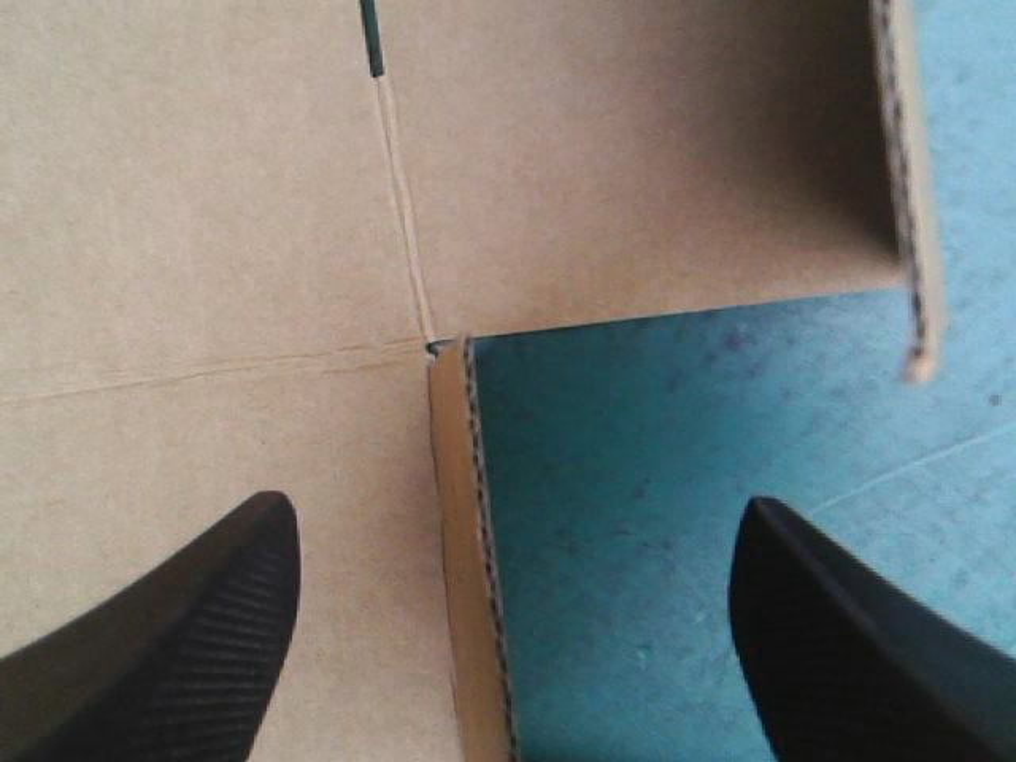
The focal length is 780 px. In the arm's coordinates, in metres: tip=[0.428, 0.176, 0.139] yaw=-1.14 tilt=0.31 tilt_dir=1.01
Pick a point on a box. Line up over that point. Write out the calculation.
Box: at (259, 202)
Where the gripper would land: (556, 458)
Offset right in the picture ≈ -0.071 m
Offset up in the picture ≈ 0.058 m
Picture right, in the arm's axes = (cos(yaw), sin(yaw)) = (cos(-1.14), sin(-1.14)) = (0.418, -0.909)
Picture up, in the arm's axes = (-sin(yaw), cos(yaw)) = (0.909, 0.418)
Move = offset right × picture right + offset up × picture up = -0.071 × (0.418, -0.909) + 0.058 × (0.909, 0.418) = (0.023, 0.089) m
Target = tip + move = (0.428, 0.176) + (0.023, 0.089) = (0.451, 0.265) m
Distance to move = √(0.023² + 0.089²) = 0.092 m
Lined up to begin with (within 0.02 m)? 0.092 ≥ 0.02, so no
